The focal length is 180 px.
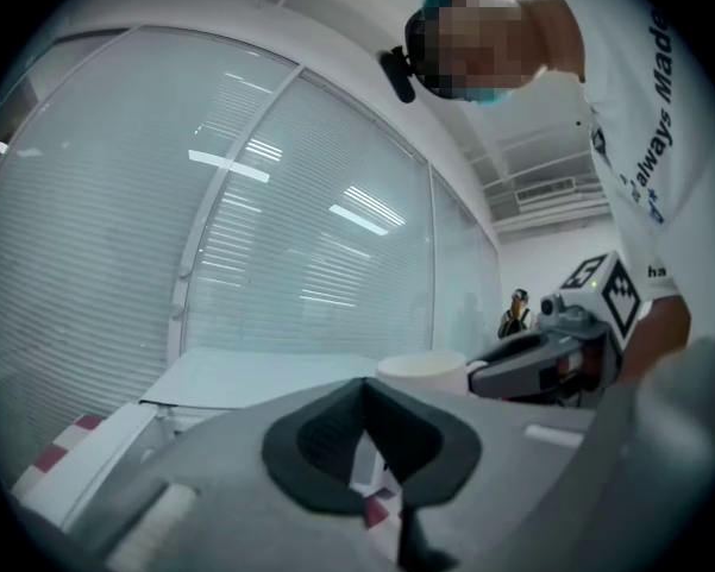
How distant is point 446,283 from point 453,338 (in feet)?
1.354

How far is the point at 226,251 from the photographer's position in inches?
15.54

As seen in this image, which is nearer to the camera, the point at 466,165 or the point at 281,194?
the point at 281,194

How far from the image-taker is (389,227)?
0.861 meters

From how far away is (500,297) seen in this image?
2472 millimetres

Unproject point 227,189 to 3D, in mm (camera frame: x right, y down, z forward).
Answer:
(-361, -275, 403)

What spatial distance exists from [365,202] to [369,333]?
1.873 feet

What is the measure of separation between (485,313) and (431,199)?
145.7cm

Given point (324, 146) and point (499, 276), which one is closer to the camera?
point (324, 146)

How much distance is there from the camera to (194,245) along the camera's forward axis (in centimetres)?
33.5

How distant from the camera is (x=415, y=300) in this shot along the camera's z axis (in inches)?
36.82

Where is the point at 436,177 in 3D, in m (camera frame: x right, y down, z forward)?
(0.691, -0.954, 1.384)

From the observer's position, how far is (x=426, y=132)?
1445 mm

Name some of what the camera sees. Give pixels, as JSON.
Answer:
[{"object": "cup", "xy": [421, 368]}]

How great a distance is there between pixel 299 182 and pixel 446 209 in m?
1.311

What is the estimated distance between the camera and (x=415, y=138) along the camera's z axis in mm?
1274

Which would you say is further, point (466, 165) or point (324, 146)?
point (466, 165)

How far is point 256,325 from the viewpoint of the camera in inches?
16.91
